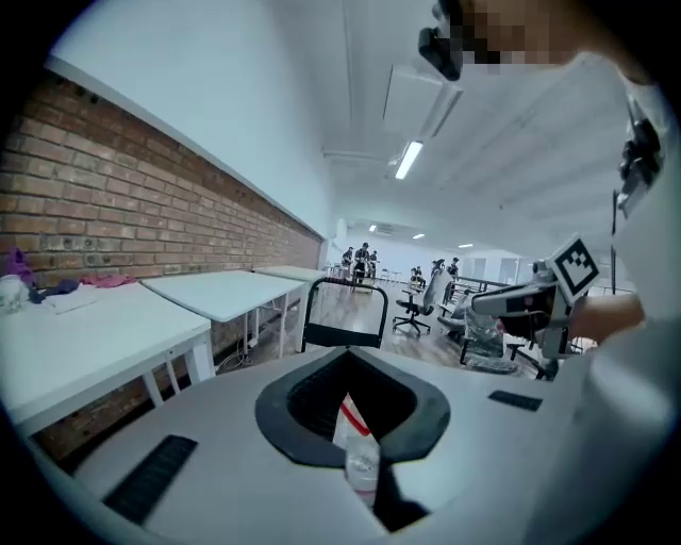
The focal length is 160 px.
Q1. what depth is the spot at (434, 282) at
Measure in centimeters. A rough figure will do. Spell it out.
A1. Two hundred twelve centimetres

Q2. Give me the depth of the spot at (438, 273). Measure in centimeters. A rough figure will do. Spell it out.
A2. Two hundred twelve centimetres

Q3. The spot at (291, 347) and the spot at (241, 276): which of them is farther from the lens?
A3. The spot at (291, 347)

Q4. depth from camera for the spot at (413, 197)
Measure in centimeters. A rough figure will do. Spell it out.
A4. Three hundred sixty-one centimetres

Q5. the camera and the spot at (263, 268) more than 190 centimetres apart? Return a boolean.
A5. False

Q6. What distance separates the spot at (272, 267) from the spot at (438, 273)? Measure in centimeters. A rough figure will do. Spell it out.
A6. Two hundred twenty-two centimetres

